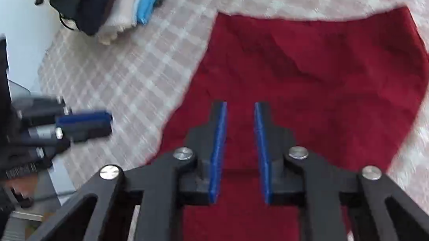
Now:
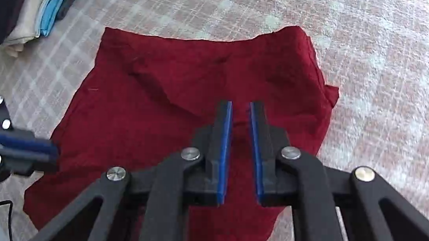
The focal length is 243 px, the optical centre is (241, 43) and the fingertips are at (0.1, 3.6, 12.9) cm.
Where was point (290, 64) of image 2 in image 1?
[400, 36]
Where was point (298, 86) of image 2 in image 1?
[407, 54]
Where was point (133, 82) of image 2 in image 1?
[257, 59]
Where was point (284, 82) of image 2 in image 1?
[397, 51]
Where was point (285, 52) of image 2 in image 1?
[395, 27]
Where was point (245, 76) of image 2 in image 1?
[364, 47]
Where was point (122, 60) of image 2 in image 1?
[241, 40]
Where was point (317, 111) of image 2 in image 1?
[422, 73]
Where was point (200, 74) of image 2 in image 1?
[323, 48]
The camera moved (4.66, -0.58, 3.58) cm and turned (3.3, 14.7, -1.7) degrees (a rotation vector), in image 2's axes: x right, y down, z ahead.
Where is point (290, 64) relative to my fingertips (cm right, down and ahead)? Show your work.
Match in image 1: (400, 36)
Lens distortion: too large to triangulate
Depth ≈ 14.6 cm
Right of the camera = (x − centre x) × depth ÷ focal length = (290 − 241) × 14.6 ÷ 243 = 2.9 cm
Down from the camera = (y − centre y) × depth ÷ focal length = (64 − 43) × 14.6 ÷ 243 = 1.3 cm
From the fingertips = (right, down, depth) − fingertips = (2.9, 1.3, 14.6) − (0.1, 3.6, 12.9) = (2.8, -2.3, 1.7) cm
If I closed now, would that point be between the fingertips? no
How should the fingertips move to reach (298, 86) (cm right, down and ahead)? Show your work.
Match in image 1: (407, 54)
Lens distortion: too large to triangulate
Depth ≈ 13.9 cm
Right of the camera ≈ 3.4 cm
Down from the camera ≈ 2.6 cm
From the fingertips = (right, down, depth) − fingertips = (3.4, 2.6, 13.9) − (0.1, 3.6, 12.9) = (3.3, -1.0, 1.0) cm
If I closed now, would that point be between the fingertips? maybe
